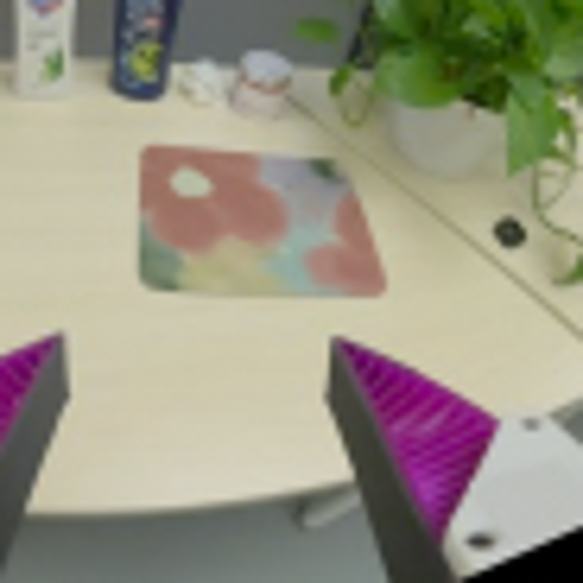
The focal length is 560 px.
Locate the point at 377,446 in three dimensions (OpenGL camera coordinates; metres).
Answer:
(0.019, -0.035, -0.119)

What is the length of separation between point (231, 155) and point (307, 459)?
14.61 inches

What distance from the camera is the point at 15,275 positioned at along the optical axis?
18.30 inches

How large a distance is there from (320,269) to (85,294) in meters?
0.236

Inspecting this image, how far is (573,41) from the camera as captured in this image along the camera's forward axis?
0.554 meters

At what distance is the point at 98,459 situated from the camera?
39.8 centimetres

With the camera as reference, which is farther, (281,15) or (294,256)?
(281,15)

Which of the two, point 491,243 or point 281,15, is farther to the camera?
point 281,15

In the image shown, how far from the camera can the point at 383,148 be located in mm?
744

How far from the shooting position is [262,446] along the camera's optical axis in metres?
0.446

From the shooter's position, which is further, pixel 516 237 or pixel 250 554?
pixel 250 554

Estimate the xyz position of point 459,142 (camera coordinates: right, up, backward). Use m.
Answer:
(0.219, 0.178, -0.672)

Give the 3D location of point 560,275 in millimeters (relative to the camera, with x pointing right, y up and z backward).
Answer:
(359, -1, -680)

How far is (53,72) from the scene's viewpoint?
0.585m

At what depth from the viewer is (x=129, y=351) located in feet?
1.512

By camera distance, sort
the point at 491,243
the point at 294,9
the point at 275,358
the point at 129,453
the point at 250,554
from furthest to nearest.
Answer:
the point at 250,554, the point at 294,9, the point at 491,243, the point at 275,358, the point at 129,453

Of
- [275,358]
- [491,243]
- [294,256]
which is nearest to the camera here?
[275,358]

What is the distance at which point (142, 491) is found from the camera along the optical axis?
39.3cm

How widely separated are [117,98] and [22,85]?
0.414ft

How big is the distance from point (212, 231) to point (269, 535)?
806mm

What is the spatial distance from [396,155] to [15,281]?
516 mm

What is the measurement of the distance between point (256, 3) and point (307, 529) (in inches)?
41.15

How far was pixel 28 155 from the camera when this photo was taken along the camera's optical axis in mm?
554
